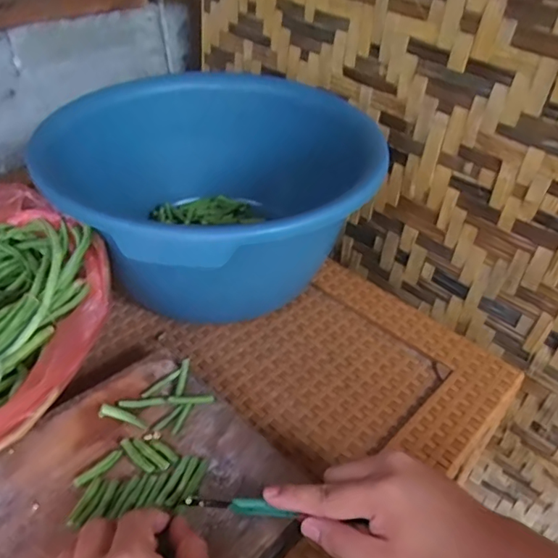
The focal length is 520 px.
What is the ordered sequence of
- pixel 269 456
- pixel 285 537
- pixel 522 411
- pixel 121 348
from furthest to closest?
pixel 522 411
pixel 121 348
pixel 269 456
pixel 285 537

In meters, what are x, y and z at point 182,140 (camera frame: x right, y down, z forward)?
(-0.138, -0.198, 0.750)

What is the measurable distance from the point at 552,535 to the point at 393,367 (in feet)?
1.955

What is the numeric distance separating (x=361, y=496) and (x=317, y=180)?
0.461 m

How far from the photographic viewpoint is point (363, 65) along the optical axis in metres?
0.729

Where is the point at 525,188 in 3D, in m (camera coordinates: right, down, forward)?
(0.298, -0.110, 0.636)

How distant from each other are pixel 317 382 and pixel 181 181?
0.382m

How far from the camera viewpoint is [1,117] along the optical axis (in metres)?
0.855

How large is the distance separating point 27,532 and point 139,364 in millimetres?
172

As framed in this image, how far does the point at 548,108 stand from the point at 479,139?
0.087 metres

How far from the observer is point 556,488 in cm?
82.8

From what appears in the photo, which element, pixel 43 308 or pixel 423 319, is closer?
pixel 43 308

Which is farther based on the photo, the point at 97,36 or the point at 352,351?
the point at 97,36

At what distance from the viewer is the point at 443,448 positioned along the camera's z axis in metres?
0.507

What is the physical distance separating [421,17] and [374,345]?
40.4 centimetres

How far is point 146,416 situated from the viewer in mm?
488

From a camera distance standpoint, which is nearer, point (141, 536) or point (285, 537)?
point (141, 536)

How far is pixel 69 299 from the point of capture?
1.645 feet

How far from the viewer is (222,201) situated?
2.678ft

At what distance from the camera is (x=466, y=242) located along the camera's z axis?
73.1cm

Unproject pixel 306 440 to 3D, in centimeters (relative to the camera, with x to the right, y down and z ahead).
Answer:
(2.7, 15.7, 51.2)

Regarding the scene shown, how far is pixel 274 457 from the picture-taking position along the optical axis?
0.453m

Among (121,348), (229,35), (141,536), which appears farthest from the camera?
(229,35)
